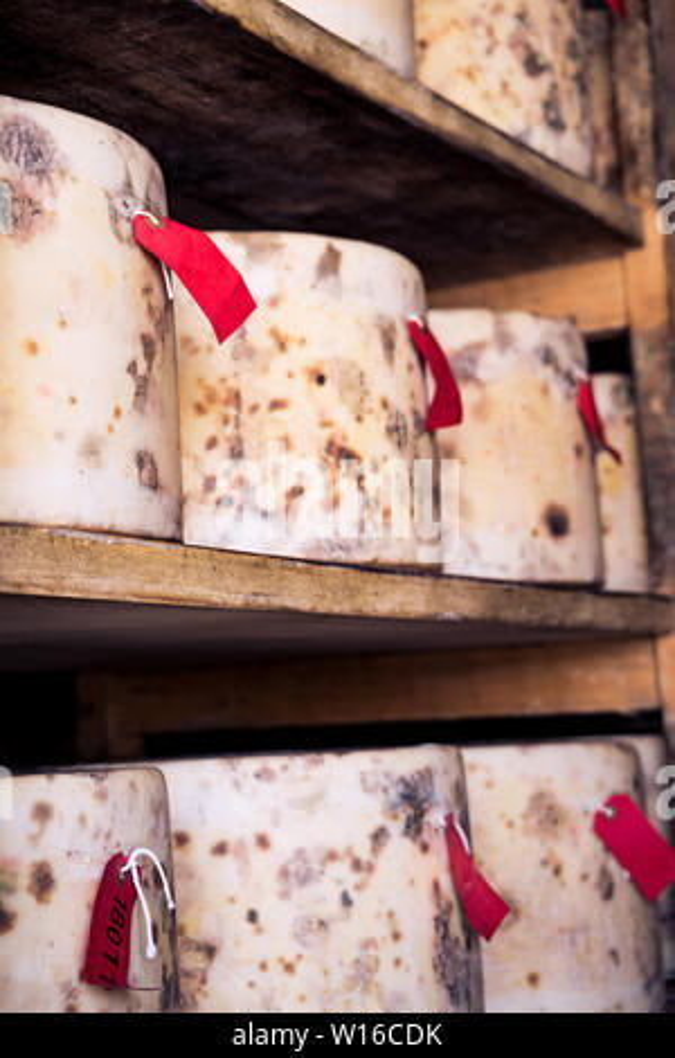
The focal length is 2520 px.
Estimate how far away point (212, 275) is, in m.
1.724
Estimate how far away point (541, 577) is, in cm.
214.6
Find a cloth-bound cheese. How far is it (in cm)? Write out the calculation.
Pixel: (309, 408)
Edges: (300, 235), (318, 559)
Size in pixels = √((318 - 300)² + (559 - 235)²) = 324 px
Actual size ≈ 23.9 cm
Depth = focal length · actual size / size in pixels = 2520 · 23.9 / 324 = 185.9 cm
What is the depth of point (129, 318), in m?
1.659
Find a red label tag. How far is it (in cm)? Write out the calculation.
Pixel: (111, 928)
Edges: (104, 987), (118, 854)
Size in pixels = √((118 - 104)² + (987 - 854)²) = 134 px
Actual size ≈ 8.6 cm
Depth = focal length · actual size / size in pixels = 2520 · 8.6 / 134 = 161.7 cm
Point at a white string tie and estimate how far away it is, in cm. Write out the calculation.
Pixel: (142, 897)
Edges: (140, 849), (156, 955)
Size in pixels = √((156 - 140)² + (955 - 849)²) = 107 px
Actual size ≈ 7.0 cm
Depth = focal length · actual size / size in pixels = 2520 · 7.0 / 107 = 164.9 cm
